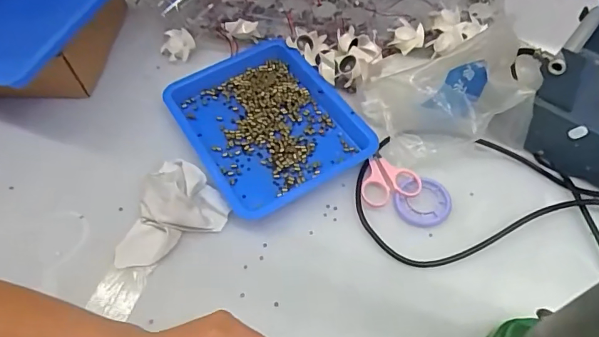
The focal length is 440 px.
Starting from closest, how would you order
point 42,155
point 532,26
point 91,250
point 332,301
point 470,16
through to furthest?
point 332,301 → point 91,250 → point 42,155 → point 470,16 → point 532,26

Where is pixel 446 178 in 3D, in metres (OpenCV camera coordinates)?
(0.157, 0.011, 0.473)

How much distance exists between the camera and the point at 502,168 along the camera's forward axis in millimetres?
470

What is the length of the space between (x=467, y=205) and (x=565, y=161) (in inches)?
4.49

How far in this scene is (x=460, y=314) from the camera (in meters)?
0.399

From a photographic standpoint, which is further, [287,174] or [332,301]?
[287,174]

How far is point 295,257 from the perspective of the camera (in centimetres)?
43.5

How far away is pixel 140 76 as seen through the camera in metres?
0.587

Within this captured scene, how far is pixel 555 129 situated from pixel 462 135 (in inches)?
3.47

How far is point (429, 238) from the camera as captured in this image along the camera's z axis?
1.441 feet

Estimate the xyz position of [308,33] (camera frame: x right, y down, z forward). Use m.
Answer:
(0.011, -0.173, 0.565)

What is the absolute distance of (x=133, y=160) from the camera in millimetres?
505

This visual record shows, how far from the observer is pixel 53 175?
50.3cm

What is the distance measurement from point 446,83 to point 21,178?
1.584ft

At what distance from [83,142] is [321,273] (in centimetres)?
32.9

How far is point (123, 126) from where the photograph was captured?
54.2 centimetres

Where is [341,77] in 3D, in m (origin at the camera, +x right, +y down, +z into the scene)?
(0.050, -0.110, 0.535)

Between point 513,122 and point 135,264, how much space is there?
409 mm

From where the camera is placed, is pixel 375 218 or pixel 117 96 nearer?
pixel 375 218

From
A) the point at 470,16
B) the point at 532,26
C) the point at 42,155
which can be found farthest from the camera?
the point at 532,26

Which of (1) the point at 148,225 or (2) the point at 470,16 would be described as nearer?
(1) the point at 148,225

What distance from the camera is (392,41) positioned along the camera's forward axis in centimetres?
54.2

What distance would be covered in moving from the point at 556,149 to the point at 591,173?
0.137 ft
